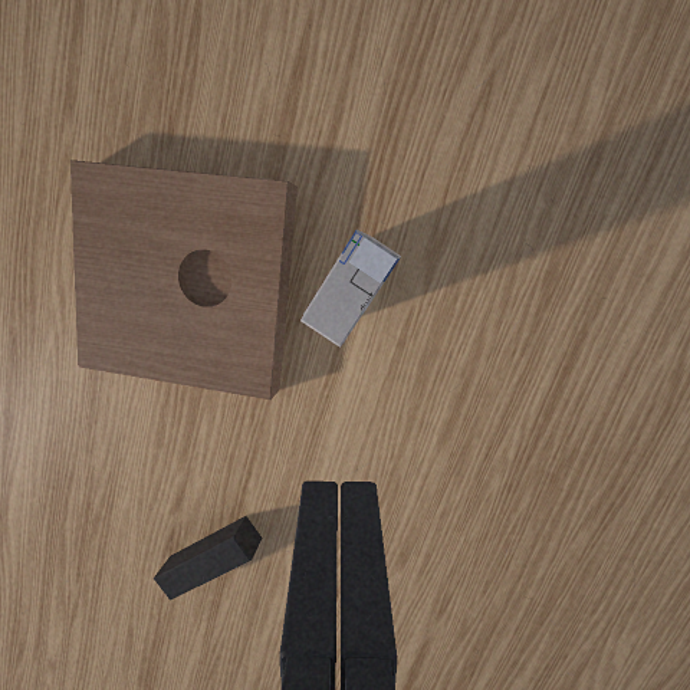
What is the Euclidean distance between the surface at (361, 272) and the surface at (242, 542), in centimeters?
17.9

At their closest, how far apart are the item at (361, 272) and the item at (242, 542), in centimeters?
14.1

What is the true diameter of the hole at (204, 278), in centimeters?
2.9

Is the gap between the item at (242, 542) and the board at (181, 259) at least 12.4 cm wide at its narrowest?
no

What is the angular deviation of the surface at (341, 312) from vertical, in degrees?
90

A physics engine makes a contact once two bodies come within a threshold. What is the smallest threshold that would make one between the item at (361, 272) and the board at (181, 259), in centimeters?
2.3

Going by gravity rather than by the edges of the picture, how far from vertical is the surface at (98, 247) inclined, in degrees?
90

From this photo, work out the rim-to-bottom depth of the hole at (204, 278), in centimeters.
0.6

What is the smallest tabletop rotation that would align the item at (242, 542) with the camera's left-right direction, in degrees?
34

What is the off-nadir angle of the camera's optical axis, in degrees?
15

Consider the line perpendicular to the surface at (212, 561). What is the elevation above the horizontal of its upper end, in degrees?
90

